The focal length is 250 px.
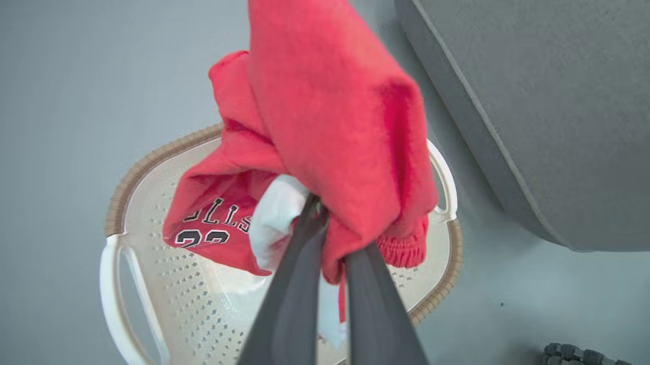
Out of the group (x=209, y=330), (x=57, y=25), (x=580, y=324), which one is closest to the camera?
(x=209, y=330)

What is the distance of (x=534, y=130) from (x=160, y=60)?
549 mm

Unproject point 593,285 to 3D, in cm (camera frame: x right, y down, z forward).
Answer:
(51.9, 21.6, 44.6)

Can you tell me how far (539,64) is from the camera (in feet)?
0.927

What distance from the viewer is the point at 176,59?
388 millimetres

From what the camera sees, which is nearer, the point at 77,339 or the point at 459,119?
the point at 77,339

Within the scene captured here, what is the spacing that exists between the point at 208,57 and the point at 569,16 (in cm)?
47.4

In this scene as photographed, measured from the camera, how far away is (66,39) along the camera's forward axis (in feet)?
1.171

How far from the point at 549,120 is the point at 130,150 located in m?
0.552

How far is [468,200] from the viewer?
44.0 centimetres

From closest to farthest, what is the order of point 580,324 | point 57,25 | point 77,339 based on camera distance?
point 77,339
point 57,25
point 580,324

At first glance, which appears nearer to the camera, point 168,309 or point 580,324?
point 168,309

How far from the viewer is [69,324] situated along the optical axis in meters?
0.284

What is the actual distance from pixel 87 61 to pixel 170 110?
0.487ft

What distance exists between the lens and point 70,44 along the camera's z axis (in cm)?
35.7

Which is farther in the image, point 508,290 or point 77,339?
point 508,290

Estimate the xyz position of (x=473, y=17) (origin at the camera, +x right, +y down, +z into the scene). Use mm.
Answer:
(207, -218, 335)

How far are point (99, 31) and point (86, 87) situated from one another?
0.101m

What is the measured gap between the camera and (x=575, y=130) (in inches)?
10.65

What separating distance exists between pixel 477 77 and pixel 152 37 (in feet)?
1.674

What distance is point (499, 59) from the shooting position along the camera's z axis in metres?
0.322

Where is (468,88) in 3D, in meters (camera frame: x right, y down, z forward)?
(0.227, -0.135, 0.387)

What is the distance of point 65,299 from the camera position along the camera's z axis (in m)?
0.288
